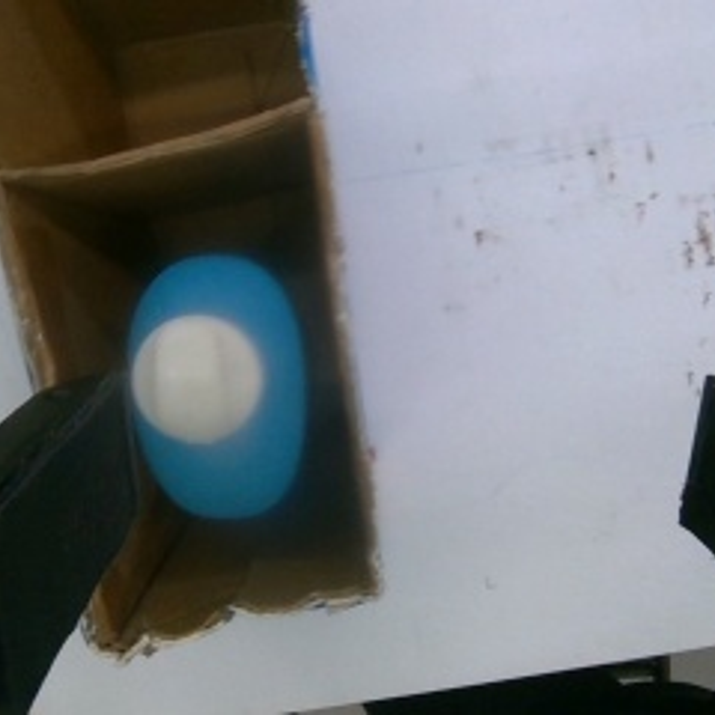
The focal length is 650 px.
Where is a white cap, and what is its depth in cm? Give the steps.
Pixel: (195, 364)
Endpoints: (198, 317), (198, 442)
Apparent size = 442 - 317 = 125 px
True size ≈ 3.3 cm
Distance from the camera = focal length × true size / apparent size = 650 × 3.3 / 125 = 17.2 cm
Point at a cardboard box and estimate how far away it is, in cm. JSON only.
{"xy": [147, 117], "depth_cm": 34.2}
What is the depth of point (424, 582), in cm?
37.4
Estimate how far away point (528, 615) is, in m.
0.38
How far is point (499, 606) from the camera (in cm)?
37.6
